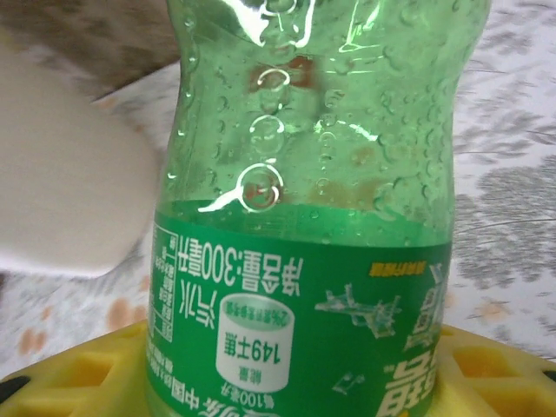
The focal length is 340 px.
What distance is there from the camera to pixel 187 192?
67mm

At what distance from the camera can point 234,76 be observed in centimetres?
6.8

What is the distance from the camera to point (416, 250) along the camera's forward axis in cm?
6.1

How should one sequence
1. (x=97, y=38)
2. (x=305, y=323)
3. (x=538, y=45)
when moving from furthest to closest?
(x=97, y=38) → (x=538, y=45) → (x=305, y=323)

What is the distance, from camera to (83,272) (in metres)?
0.426

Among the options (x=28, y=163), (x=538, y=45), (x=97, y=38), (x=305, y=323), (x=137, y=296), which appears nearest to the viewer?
(x=305, y=323)

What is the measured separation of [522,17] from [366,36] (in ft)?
0.952

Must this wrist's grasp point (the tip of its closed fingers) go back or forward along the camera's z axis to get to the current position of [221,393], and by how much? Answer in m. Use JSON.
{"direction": "back", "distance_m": 0.037}

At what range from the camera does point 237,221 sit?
0.198 feet

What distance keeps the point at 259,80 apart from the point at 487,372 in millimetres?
78

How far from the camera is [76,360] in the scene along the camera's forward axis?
0.232ft

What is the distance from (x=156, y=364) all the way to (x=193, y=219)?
0.029 metres

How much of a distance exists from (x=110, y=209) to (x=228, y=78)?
14.47 inches

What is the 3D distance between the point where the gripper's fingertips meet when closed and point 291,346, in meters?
0.040

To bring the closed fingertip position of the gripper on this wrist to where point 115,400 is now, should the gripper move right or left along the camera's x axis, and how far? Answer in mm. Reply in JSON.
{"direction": "left", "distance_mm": 32}

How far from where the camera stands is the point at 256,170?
6.3 centimetres

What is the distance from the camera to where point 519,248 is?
8.57 inches

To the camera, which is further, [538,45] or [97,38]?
[97,38]

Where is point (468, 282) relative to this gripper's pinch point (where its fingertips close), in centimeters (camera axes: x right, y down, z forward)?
(12.6, 1.5, 13.3)

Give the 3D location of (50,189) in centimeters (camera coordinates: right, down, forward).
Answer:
(-22.6, -1.8, 33.0)

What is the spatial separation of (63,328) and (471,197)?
1.693 ft

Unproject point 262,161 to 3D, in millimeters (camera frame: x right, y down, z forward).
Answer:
(-3, -9, 64)

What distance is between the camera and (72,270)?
16.30 inches

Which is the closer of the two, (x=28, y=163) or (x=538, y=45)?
(x=538, y=45)

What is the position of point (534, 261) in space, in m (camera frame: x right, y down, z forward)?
(0.160, 0.034, 0.211)

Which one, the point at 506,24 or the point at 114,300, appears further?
the point at 114,300
